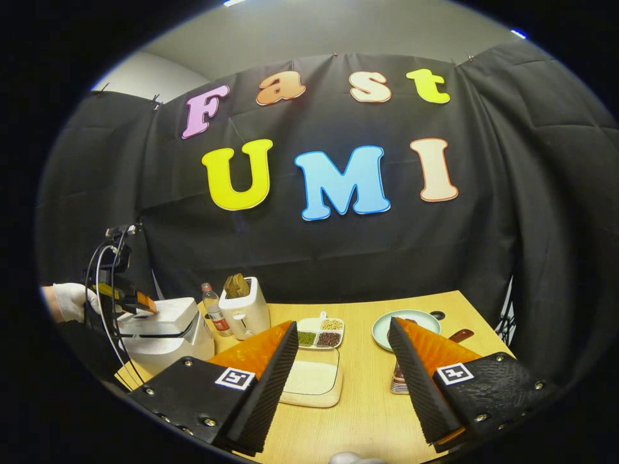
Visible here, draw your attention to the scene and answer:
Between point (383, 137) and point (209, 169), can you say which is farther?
point (209, 169)

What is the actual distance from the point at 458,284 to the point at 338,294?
52.7cm

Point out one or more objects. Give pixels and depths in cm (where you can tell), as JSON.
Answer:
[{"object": "bottle", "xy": [215, 317], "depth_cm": 53.6}, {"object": "white toaster", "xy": [243, 310], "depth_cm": 50.9}, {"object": "wooden worktop", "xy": [371, 412]}]

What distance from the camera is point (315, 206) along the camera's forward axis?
2.532 ft

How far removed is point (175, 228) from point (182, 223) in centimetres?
5.3

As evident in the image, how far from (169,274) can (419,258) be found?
3.909 feet

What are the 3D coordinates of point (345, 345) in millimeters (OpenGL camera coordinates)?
(85, -348, -477)

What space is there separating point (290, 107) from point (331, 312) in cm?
92.3

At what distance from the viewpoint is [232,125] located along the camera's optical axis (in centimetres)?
77.5

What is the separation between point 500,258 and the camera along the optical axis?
0.57 metres

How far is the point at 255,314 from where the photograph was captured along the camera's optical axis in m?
0.53

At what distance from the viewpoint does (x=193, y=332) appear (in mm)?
386

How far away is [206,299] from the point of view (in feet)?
1.78

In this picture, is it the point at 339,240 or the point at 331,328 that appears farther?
the point at 339,240

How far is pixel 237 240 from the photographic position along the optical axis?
832 millimetres

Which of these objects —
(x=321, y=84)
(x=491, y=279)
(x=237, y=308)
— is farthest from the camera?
(x=321, y=84)

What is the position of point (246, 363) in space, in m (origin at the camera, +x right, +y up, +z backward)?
(-0.035, -0.074, -0.082)

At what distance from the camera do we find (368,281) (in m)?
0.77
